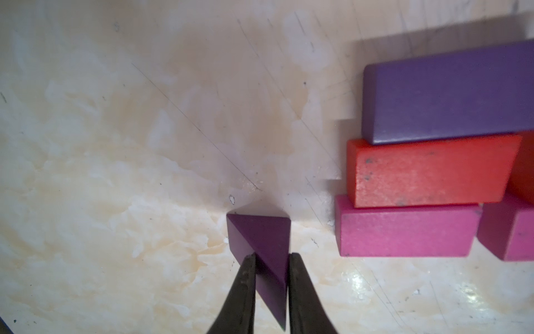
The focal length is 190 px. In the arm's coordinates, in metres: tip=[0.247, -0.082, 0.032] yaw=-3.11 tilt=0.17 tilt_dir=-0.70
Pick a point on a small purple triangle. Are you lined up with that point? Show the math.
Small purple triangle: pixel (260, 240)
Going straight down, the gripper lands at: (268, 265)
Gap right in the picture ≈ -0.005 m
Gap up in the picture ≈ 0.008 m
Picture right, in the arm's axes = (cos(yaw), sin(yaw)) = (cos(-3.11), sin(-3.11)) = (-1.000, -0.032)
Picture up, in the arm's axes = (-sin(yaw), cos(yaw)) = (0.032, -1.000)
Move = gap right × picture right + gap up × picture up = -0.005 × (-1.000, -0.032) + 0.008 × (0.032, -1.000) = (0.005, -0.008) m
Goal = tip + move = (0.247, -0.082) + (0.005, -0.008) = (0.252, -0.090) m
Distance to move = √(0.005² + (-0.008)²) = 0.009 m
Lined up (within 0.02 m)? 0.009 < 0.02, so yes
